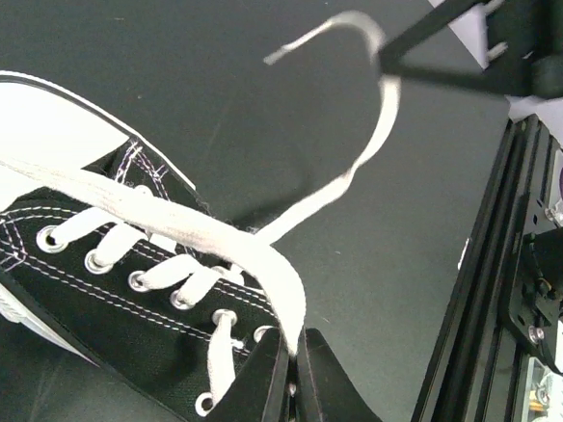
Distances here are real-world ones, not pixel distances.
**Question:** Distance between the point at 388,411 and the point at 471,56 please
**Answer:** Looks like 50.4 centimetres.

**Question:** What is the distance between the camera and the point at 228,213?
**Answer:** Its depth is about 22.0 centimetres.

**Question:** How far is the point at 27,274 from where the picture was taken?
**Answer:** Somewhere near 12.9 centimetres.

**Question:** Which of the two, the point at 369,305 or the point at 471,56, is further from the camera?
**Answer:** The point at 471,56 lies farther out.

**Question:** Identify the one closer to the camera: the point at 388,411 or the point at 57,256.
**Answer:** Should be the point at 57,256.

